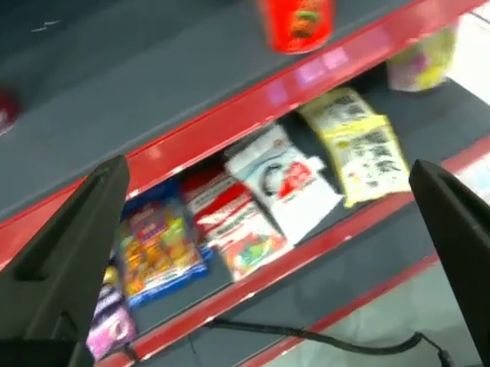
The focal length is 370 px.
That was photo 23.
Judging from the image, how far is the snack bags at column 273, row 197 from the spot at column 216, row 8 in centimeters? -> Somewhere around 38 centimetres.
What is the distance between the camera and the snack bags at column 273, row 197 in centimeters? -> 73 centimetres, roughly.
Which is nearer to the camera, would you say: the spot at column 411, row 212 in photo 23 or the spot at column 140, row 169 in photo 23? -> The spot at column 140, row 169 in photo 23 is nearer the lens.
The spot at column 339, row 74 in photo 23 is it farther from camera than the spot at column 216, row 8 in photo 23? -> no
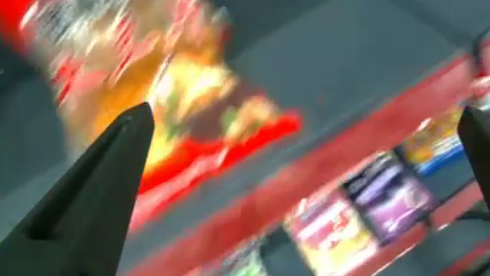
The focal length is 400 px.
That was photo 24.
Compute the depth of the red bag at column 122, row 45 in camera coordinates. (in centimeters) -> Maybe 32 centimetres.
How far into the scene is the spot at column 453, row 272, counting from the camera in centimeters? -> Looks like 96 centimetres.
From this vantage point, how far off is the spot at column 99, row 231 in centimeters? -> Close to 9 centimetres.
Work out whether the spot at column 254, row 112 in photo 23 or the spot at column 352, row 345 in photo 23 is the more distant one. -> The spot at column 352, row 345 in photo 23 is more distant.
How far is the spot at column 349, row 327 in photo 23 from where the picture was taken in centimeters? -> I'd estimate 107 centimetres.
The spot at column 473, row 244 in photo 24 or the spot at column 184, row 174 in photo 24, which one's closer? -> The spot at column 184, row 174 in photo 24 is closer to the camera.
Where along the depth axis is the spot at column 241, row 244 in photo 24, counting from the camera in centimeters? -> Its depth is about 33 centimetres.
